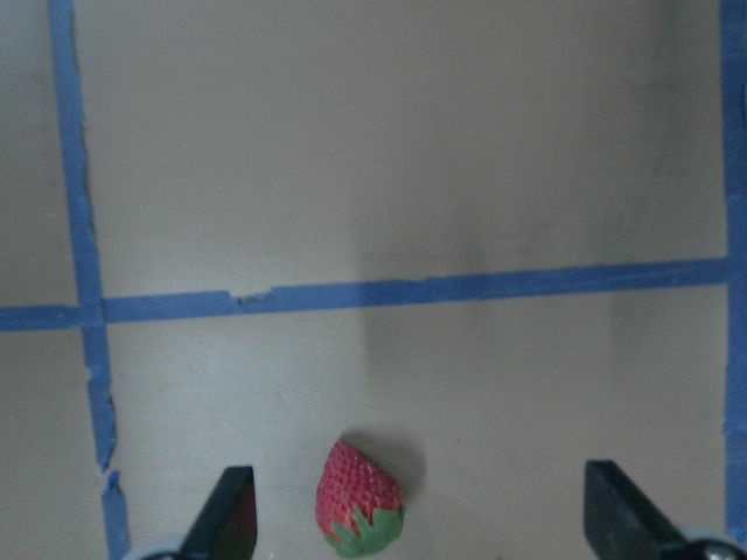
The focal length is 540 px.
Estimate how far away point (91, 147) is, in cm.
20.3
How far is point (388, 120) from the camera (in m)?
0.20
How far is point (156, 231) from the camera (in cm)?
20.5
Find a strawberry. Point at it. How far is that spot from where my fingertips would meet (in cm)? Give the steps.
Where the fingertips would meet: at (416, 476), depth ≈ 16.0 cm
Strawberry: at (358, 498), depth ≈ 18.7 cm
Forward = object depth − fingertip depth = 18.7 − 16.0 = 2.7 cm
Right of the fingertips ≈ -1.8 cm
Down from the fingertips ≈ 1.7 cm
Total distance = √(forward² + right² + down²) = √(2.7² + (-1.8)² + 1.7²) = 3.7 cm
